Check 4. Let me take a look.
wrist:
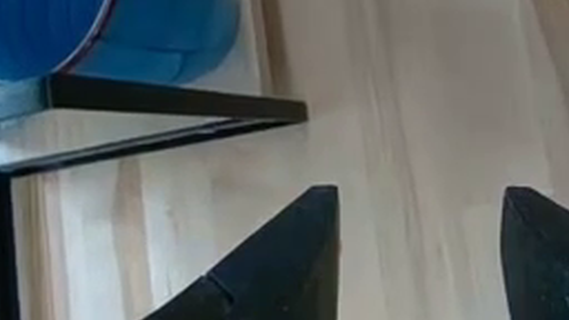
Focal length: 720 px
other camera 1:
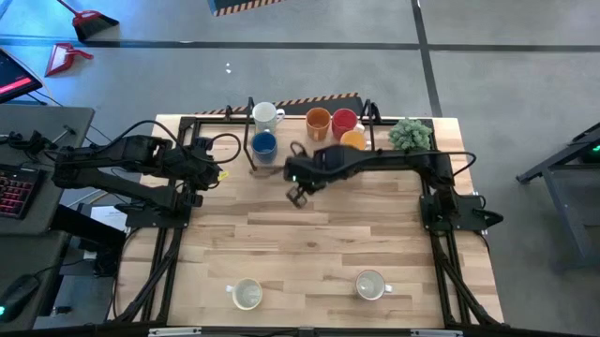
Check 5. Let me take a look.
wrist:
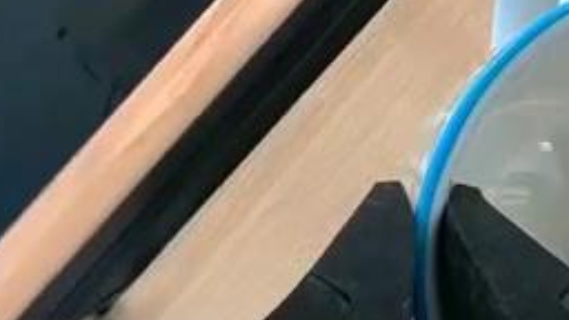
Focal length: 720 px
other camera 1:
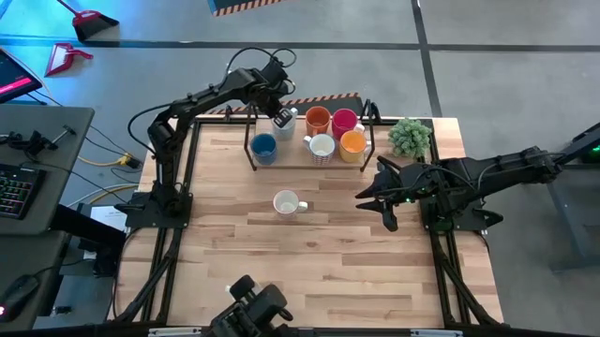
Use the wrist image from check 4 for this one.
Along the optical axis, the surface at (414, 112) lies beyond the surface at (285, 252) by 264 millimetres.
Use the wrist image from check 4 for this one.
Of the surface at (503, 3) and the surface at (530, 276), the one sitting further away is the surface at (503, 3).
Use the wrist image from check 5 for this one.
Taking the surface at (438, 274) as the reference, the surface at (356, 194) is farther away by 109 millimetres.
